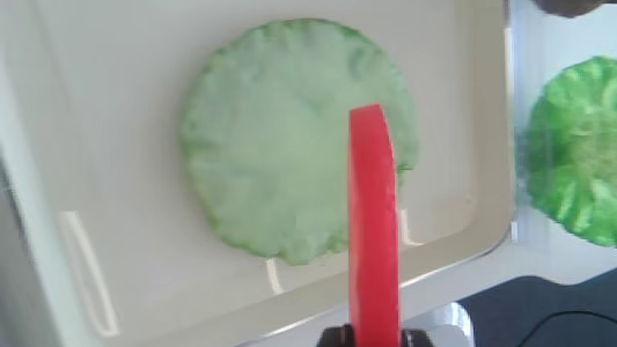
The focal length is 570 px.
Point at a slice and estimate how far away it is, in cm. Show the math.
Pixel: (263, 128)
Edge pixels: (214, 229), (371, 41)
Size in pixels = √((371 - 214)² + (229 - 41)²) = 245 px
Actual size ≈ 12.0 cm
Distance = focal length × actual size / size in pixels = 570 × 12.0 / 245 = 27.9 cm
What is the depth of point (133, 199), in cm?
26.7
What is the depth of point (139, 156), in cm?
26.4
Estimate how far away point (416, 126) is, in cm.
30.1
